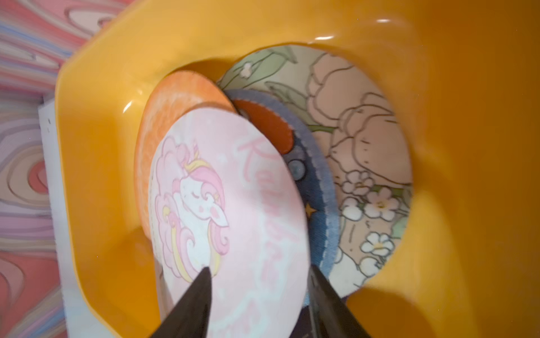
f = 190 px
gripper axis vs the orange coaster located at (184, 92): inside 40 mm?
[A] No
[B] Yes
Answer: [A] No
